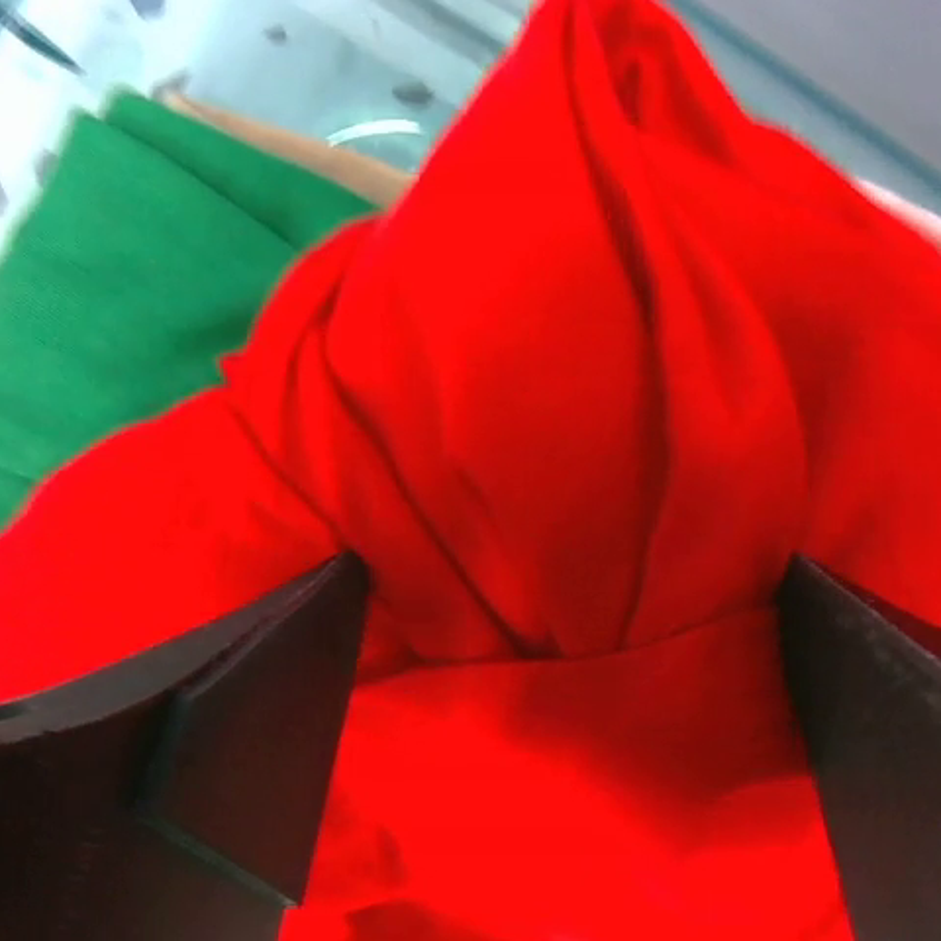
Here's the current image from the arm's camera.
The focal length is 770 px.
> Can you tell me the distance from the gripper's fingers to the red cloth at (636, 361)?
0.045 meters.
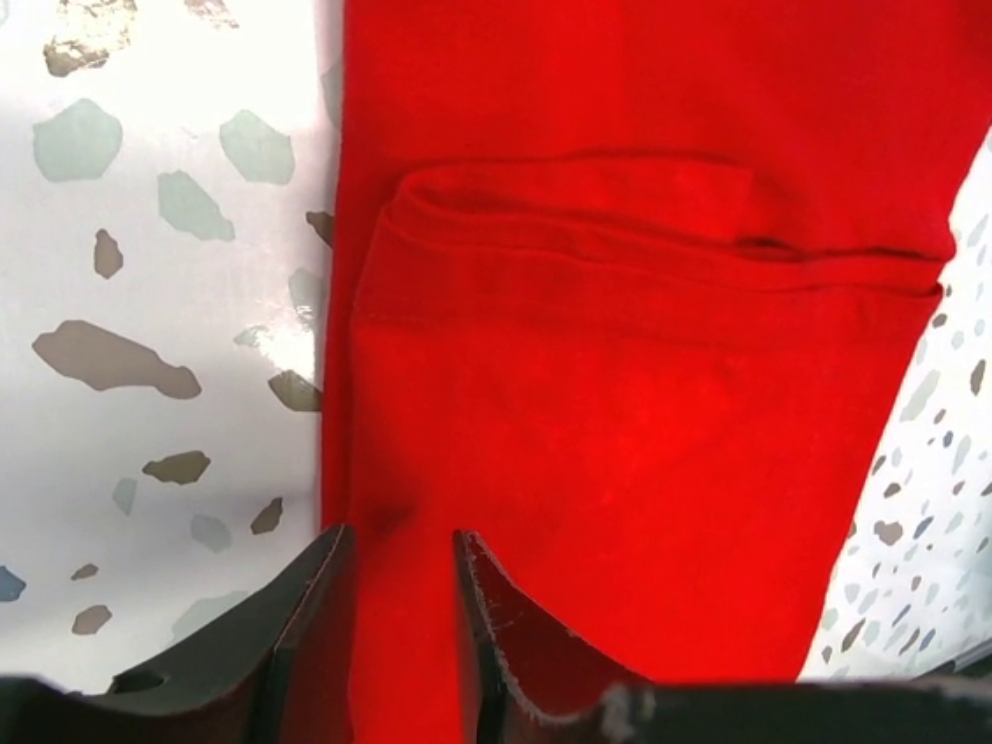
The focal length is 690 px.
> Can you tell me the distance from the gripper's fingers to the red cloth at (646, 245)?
0.097 meters.
